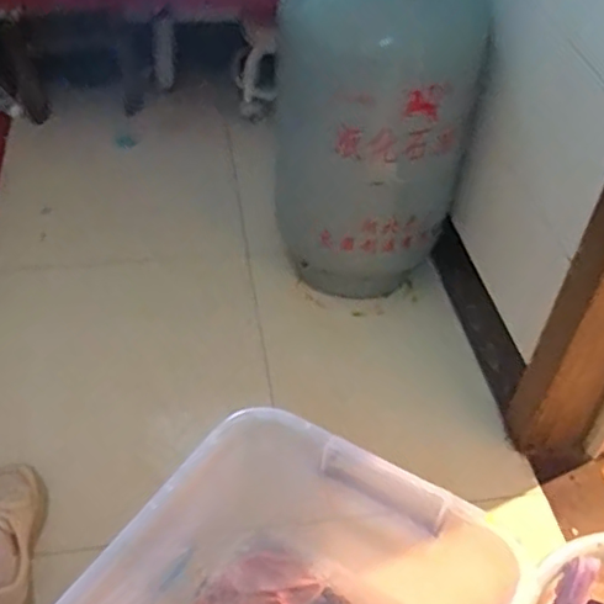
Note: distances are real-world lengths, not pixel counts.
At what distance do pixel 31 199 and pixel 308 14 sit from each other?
2.333 ft

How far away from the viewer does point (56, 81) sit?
164.8 cm

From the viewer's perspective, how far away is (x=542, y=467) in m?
1.062

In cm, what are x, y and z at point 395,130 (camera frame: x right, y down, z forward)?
(13.4, -24.1, 104.3)

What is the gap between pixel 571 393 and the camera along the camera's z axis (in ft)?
3.248

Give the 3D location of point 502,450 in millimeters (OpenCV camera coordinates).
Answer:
(309, 231, 1062)

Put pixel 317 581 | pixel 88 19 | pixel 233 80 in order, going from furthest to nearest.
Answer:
pixel 233 80
pixel 88 19
pixel 317 581

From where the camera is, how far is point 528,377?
101.0 centimetres

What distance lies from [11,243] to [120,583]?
934 mm

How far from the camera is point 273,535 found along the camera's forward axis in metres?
0.851

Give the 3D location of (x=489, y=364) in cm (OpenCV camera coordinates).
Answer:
(31.4, 10.6, 116.4)

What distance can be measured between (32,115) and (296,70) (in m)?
0.799

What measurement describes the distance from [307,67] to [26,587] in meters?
0.840

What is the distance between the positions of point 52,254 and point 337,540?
31.87 inches

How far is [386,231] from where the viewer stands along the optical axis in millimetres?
1153

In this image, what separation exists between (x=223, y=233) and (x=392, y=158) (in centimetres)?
43.6

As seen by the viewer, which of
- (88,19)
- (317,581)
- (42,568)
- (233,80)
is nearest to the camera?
(317,581)

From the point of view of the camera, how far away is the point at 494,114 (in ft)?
3.688

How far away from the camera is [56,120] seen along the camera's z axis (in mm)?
1693

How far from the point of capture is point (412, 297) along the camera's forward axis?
1.335 meters

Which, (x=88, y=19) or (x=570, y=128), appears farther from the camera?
(x=88, y=19)

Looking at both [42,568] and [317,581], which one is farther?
[42,568]
